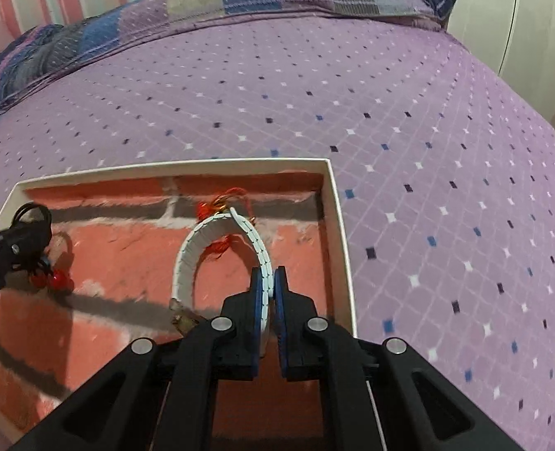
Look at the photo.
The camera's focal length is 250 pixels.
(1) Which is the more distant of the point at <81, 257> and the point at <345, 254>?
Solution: the point at <81, 257>
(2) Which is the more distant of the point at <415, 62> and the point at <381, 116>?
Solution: the point at <415, 62>
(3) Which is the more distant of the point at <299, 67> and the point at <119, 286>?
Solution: the point at <299, 67>
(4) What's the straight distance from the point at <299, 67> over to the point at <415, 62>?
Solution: approximately 25.0 centimeters
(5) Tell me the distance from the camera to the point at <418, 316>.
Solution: approximately 13.7 centimeters
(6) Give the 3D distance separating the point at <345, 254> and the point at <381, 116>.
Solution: approximately 19.7 centimeters
